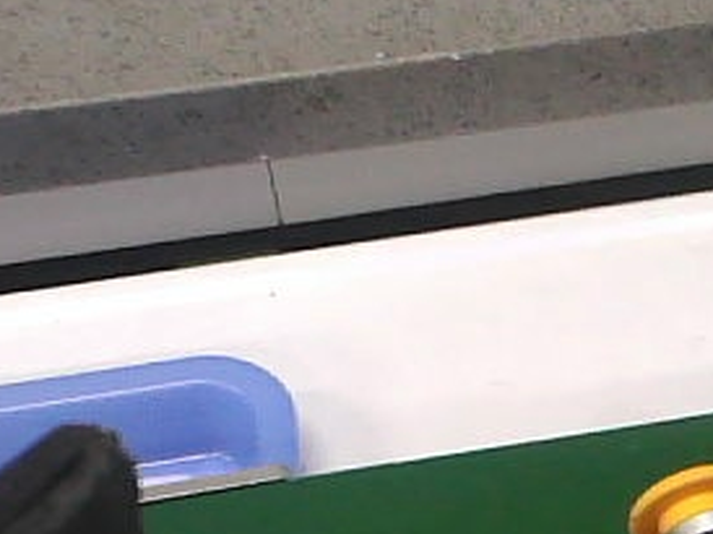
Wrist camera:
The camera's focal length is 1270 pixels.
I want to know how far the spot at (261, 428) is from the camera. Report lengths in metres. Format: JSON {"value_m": 0.458}
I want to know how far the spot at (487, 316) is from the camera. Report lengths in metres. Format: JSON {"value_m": 0.523}
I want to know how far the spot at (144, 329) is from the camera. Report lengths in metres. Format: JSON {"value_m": 0.540}
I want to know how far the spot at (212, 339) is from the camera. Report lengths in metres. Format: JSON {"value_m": 0.531}
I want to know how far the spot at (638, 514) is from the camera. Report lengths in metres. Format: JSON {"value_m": 0.349}
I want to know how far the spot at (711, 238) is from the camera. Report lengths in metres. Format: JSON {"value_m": 0.538}
